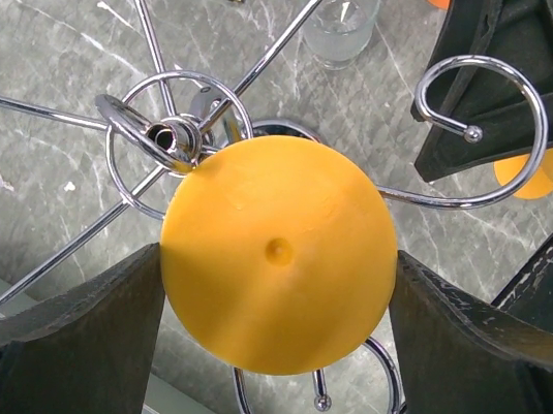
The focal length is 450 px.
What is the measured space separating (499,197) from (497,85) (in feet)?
0.256

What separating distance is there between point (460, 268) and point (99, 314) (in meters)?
0.445

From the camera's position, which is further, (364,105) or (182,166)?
(364,105)

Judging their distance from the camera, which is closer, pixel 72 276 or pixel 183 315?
pixel 183 315

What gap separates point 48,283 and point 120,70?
251 millimetres

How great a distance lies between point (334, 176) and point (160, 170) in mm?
74

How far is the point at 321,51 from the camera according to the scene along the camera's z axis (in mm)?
437

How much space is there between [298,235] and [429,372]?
0.054 metres

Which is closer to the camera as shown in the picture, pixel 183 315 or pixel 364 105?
pixel 183 315

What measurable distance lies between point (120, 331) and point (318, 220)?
0.204ft

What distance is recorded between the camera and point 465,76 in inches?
7.76

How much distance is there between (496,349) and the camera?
0.069m

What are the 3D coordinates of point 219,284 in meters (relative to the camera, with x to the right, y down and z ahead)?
(-0.017, 0.024, 0.140)

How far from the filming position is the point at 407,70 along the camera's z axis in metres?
0.476

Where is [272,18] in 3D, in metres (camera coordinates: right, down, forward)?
(-0.004, -0.208, 0.489)

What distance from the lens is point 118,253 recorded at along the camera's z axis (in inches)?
19.80

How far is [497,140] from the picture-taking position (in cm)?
20.9

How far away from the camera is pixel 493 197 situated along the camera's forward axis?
14.5 centimetres

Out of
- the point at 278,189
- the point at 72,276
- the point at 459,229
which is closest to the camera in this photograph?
the point at 278,189

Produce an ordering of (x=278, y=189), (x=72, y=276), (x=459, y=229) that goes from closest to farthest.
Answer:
1. (x=278, y=189)
2. (x=459, y=229)
3. (x=72, y=276)

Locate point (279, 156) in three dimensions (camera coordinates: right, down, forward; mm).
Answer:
(1, -15, 136)

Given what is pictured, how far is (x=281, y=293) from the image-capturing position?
13.8cm

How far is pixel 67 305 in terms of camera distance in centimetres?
9.6
